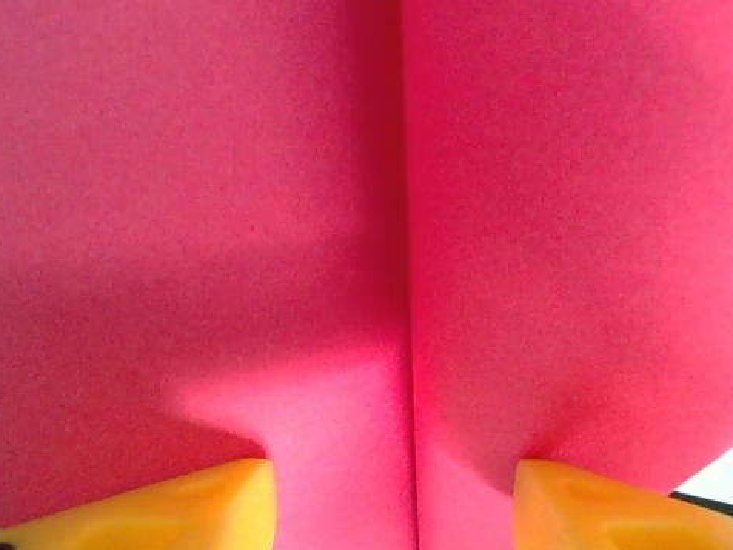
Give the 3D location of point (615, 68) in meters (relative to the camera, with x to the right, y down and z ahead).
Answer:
(0.031, -0.025, 0.072)

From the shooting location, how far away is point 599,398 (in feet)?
0.29

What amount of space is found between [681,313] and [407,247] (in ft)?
0.13

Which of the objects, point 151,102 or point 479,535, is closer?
point 151,102

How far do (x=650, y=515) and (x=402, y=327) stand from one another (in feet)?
0.14

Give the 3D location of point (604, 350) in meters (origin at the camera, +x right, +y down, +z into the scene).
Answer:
(0.034, 0.011, 0.086)

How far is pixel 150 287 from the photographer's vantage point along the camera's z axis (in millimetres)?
68

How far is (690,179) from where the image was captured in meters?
0.07

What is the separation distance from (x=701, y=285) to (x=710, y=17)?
3.4 centimetres

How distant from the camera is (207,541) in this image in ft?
0.22

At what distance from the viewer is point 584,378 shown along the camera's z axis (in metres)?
0.09

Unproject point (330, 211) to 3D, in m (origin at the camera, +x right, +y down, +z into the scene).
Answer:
(-0.005, -0.008, 0.081)

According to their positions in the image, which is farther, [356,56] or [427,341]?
[427,341]

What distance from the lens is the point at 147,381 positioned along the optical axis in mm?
72

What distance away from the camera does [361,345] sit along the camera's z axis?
0.09 meters

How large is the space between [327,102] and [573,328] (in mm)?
46

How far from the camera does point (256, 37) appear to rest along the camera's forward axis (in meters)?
0.07

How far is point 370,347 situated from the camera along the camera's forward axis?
0.09 metres

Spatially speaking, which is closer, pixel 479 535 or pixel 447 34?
pixel 447 34

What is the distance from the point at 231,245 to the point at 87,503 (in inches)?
1.39

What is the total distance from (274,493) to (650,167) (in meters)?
0.07
